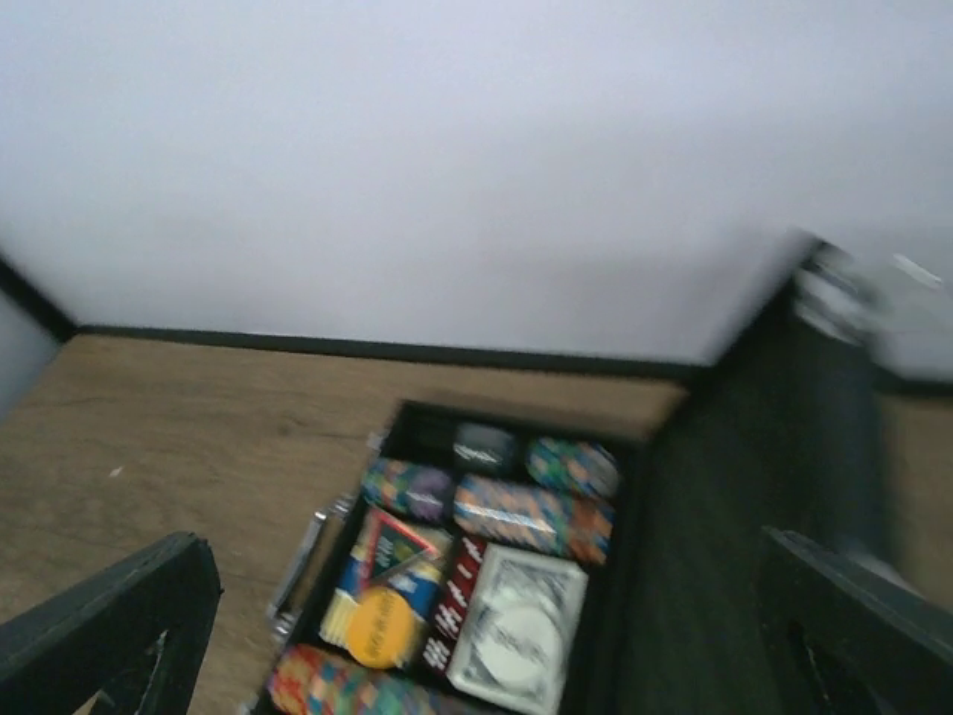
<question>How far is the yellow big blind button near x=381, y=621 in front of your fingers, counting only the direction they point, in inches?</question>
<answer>7.9 inches forward.</answer>
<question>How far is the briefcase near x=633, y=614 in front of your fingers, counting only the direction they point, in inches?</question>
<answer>6.8 inches forward.</answer>
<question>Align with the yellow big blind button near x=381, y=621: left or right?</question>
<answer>Left!</answer>
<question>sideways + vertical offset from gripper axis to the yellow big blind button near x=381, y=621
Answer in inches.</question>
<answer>Move 2.6 inches left and 9.8 inches down.</answer>
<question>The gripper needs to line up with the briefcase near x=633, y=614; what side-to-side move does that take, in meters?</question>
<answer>It's 0.090 meters right.</answer>
